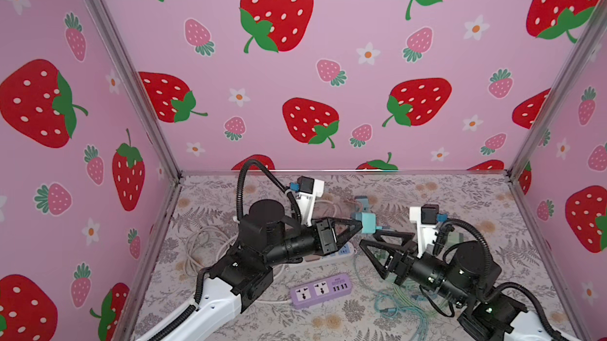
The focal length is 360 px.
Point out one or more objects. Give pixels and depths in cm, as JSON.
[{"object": "purple power strip", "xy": [315, 293], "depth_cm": 92.6}]
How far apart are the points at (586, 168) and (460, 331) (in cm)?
53.4
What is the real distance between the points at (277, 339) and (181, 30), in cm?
81.4
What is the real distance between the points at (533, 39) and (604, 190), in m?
0.423
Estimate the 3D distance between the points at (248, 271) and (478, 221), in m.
0.818
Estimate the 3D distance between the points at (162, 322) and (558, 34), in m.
1.103
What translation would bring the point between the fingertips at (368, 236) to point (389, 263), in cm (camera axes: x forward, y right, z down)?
-6.2, 2.9, 4.2
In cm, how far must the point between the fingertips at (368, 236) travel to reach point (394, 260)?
9.2
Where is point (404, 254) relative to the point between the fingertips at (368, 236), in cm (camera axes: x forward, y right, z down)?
-8.8, 5.0, 2.3
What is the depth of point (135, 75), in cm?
97.7
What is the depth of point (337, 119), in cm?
111.8
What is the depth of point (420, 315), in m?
0.909
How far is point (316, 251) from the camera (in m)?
0.650
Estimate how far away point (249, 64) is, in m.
0.963
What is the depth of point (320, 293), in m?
0.928
